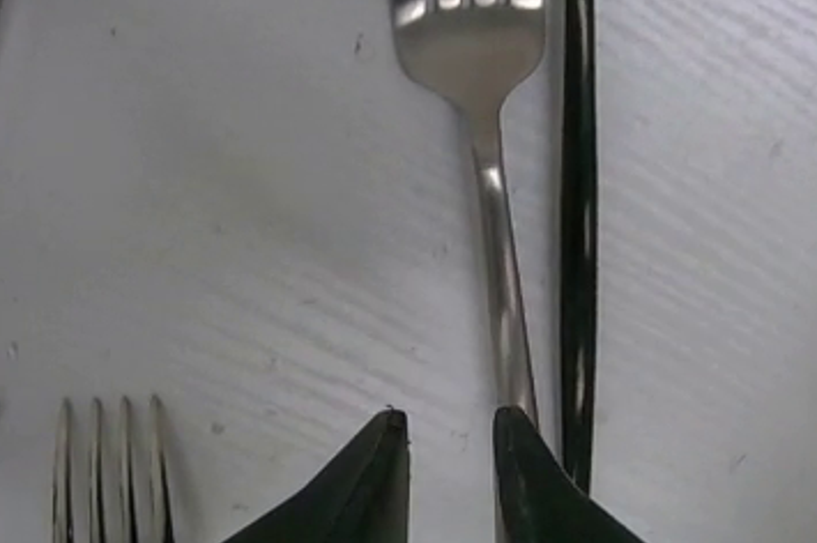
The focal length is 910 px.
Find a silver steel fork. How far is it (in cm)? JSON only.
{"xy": [77, 477], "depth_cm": 19.5}
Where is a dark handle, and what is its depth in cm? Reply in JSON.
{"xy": [578, 83], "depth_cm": 16.6}
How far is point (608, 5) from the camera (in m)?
0.16
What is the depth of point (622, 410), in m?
0.20
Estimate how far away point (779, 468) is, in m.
0.20
